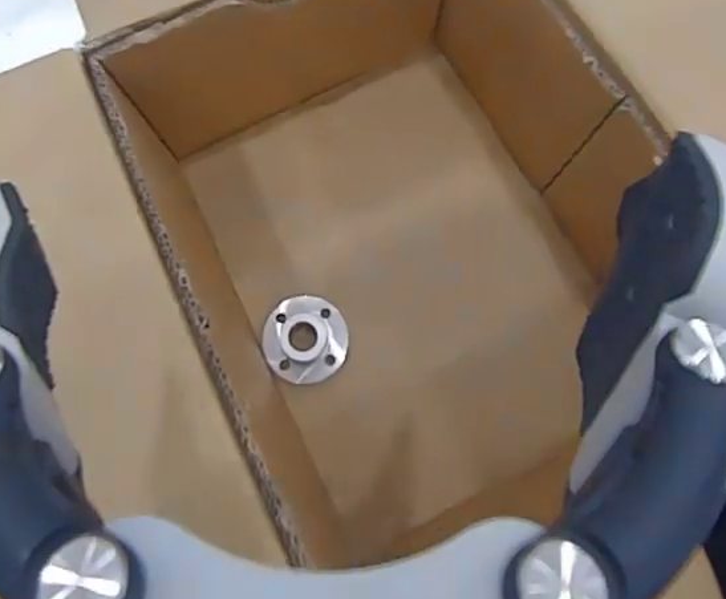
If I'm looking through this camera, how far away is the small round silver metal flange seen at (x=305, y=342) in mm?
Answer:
430
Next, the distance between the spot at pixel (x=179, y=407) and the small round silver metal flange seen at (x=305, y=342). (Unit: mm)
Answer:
162
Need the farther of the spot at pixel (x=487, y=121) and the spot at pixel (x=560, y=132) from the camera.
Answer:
spot at pixel (x=487, y=121)
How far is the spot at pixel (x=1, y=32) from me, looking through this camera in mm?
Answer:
483
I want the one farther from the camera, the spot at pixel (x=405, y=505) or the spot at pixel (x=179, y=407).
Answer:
spot at pixel (x=405, y=505)
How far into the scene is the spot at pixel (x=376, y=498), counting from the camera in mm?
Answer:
420
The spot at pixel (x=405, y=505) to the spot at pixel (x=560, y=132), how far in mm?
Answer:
244
